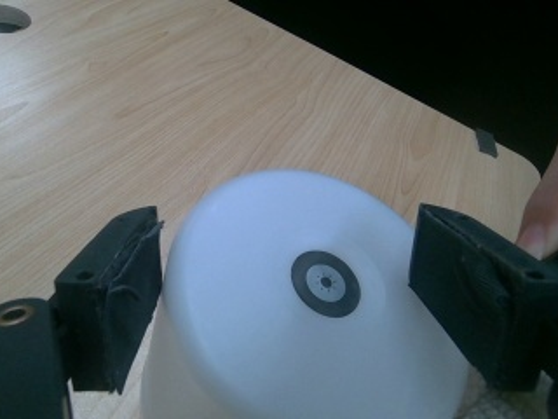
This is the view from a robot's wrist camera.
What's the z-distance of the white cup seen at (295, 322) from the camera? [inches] about 3.0 in
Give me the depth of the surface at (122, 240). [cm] about 7.6 cm
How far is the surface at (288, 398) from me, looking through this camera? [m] about 0.069 m
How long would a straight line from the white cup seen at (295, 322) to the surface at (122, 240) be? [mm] about 39 mm
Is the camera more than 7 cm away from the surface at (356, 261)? yes
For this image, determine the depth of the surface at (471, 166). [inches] about 15.9 in
